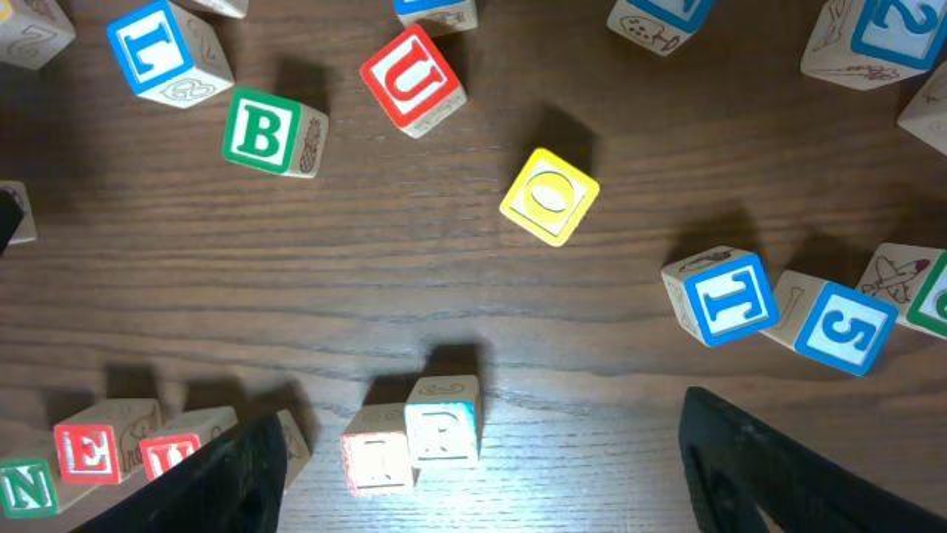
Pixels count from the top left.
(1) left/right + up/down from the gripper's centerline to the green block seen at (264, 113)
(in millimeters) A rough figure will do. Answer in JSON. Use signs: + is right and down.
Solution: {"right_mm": -84, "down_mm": -46}
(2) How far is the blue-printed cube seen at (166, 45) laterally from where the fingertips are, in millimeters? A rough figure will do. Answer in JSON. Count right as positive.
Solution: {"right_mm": -124}
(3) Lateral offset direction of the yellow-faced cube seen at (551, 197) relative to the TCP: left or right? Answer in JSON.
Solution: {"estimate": "right"}
